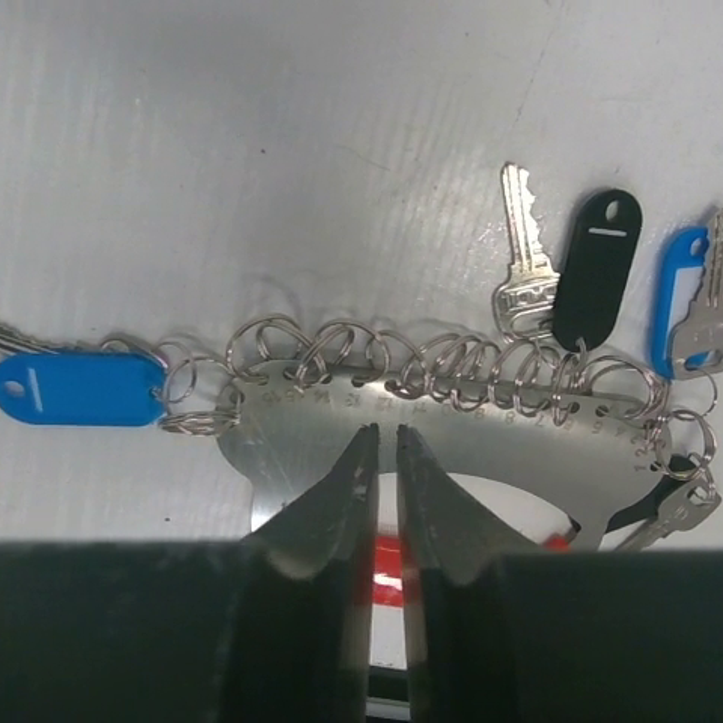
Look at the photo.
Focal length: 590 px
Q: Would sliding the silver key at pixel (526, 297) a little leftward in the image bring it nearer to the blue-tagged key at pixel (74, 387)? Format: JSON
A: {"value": "yes"}
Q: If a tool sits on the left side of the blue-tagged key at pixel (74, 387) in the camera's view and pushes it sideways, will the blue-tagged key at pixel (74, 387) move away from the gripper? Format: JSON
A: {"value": "no"}
